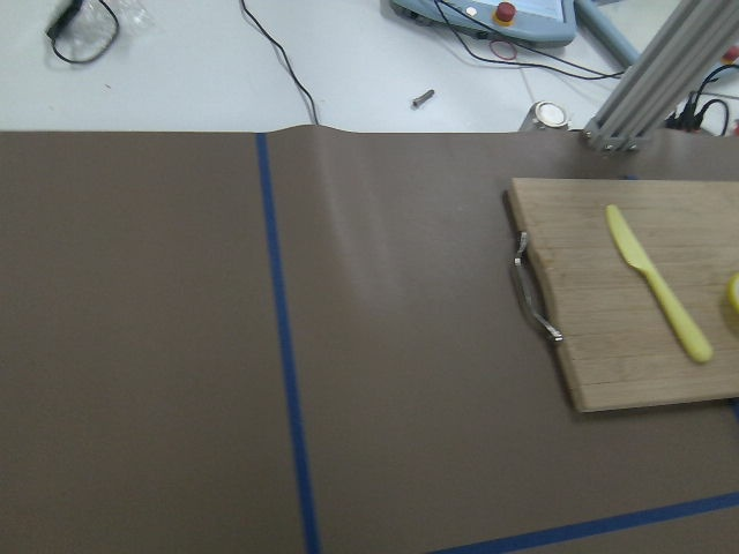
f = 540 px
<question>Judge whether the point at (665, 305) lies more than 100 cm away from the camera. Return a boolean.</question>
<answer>False</answer>
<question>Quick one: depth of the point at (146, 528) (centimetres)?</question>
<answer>36.8 cm</answer>
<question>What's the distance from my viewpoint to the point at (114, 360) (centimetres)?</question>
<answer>41.5 cm</answer>
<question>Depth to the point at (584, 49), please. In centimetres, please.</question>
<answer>86.4 cm</answer>
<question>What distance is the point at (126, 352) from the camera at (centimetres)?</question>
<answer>41.9 cm</answer>
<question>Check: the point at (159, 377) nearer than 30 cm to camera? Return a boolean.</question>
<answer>False</answer>
